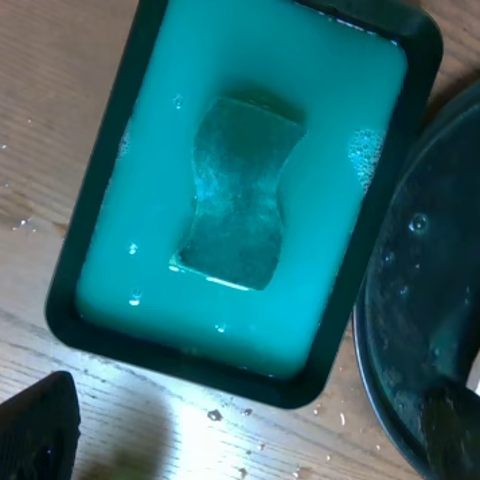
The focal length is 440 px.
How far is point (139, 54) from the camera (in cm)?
27.8
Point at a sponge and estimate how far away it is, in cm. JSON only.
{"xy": [237, 188], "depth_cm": 28.3}
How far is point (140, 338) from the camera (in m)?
0.307
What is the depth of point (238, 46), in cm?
29.3
